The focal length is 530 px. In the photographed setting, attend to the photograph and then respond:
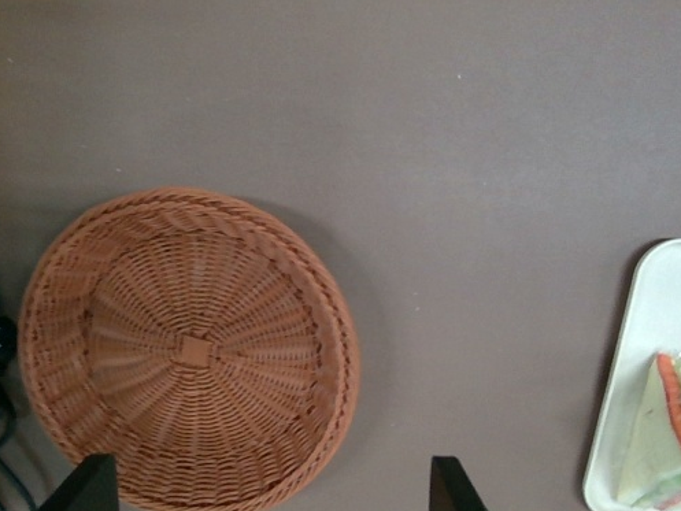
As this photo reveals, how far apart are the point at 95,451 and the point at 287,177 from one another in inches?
11.90

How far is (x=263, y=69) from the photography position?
45.0cm

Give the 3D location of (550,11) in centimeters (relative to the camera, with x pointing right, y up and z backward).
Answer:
(16.4, 19.1, -43.6)

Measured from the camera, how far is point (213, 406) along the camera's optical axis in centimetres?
47.8

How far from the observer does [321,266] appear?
413 mm

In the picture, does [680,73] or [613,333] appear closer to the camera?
[680,73]

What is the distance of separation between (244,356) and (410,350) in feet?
0.49

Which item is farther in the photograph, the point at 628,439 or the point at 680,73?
the point at 628,439

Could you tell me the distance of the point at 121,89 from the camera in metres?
0.46

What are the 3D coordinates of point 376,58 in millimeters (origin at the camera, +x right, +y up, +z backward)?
(28, 160, -445)

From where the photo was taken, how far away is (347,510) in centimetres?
50.8

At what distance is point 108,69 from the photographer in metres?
0.46

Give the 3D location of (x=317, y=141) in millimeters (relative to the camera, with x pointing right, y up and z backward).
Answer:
(-20, 96, -456)

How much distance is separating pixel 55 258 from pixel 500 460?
434 mm

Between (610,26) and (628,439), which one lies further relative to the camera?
(628,439)

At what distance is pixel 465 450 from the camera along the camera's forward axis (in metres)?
0.49

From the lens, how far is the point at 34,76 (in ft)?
1.50

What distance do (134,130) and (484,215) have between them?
0.31 m

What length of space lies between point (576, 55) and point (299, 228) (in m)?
0.26

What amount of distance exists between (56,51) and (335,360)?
0.35m

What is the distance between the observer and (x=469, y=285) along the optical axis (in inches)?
18.52
